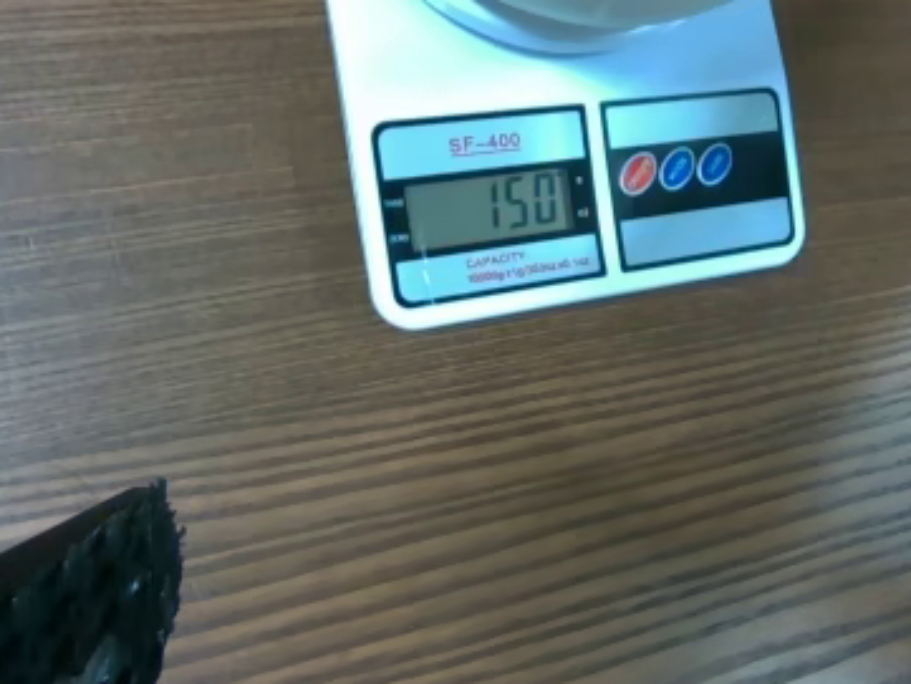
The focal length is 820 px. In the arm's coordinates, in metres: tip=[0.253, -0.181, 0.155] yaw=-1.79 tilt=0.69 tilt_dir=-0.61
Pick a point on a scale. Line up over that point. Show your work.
Scale: at (579, 167)
Spot straight below the gripper: (409, 445)
Gap right in the picture ≈ 0.048 m
Gap up in the picture ≈ 0.088 m
Picture right, in the arm's axes = (cos(yaw), sin(yaw)) = (cos(-1.79), sin(-1.79)) = (-0.217, -0.976)
Picture up, in the arm's axes = (-sin(yaw), cos(yaw)) = (0.976, -0.217)
Move = gap right · picture right + gap up · picture up = 0.048 · (-0.217, -0.976) + 0.088 · (0.976, -0.217) = (0.075, -0.066) m
Target = tip + move = (0.253, -0.181) + (0.075, -0.066) = (0.328, -0.247) m
Length of the move = √(0.075² + (-0.066)²) = 0.100 m
Lined up before the move (within 0.02 m)? 0.100 ≥ 0.02, so no
